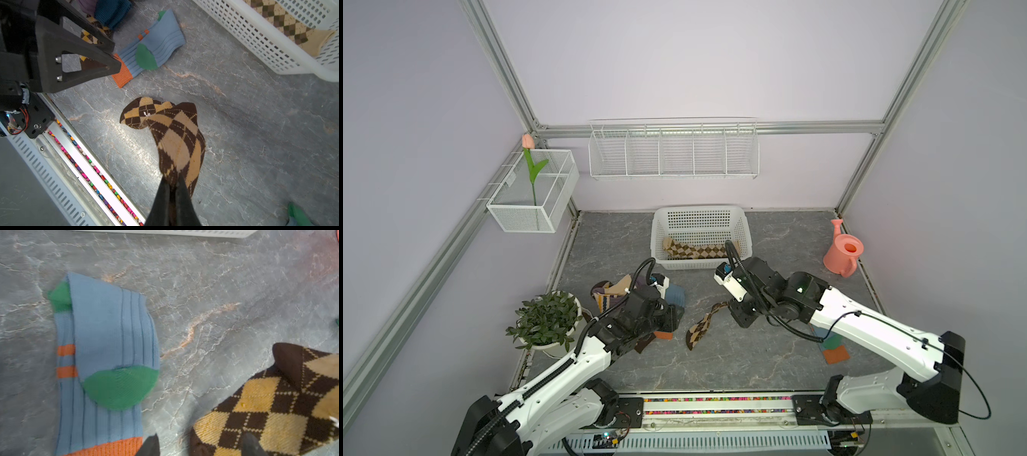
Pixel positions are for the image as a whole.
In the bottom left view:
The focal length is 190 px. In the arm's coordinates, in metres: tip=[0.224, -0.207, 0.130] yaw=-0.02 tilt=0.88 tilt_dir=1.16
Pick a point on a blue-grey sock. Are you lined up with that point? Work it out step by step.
Blue-grey sock: pixel (105, 339)
Going straight down, the gripper lands at: (150, 427)
Offset right in the image ≈ -0.054 m
Offset up in the image ≈ 0.077 m
Image right, in the arm's axes = (cos(yaw), sin(yaw)) = (cos(-0.02), sin(-0.02)) = (1.000, -0.020)
Image up, in the arm's axes = (-sin(yaw), cos(yaw)) = (0.020, 1.000)
Move = offset right × image right + offset up × image up = -0.054 × (1.000, -0.020) + 0.077 × (0.020, 1.000) = (-0.052, 0.078) m
New position = tip + move = (0.224, -0.207) + (-0.052, 0.078) = (0.172, -0.129) m
Distance to move = √((-0.052)² + 0.078²) = 0.094 m
Lined up (within 0.02 m)? 0.094 ≥ 0.02, so no
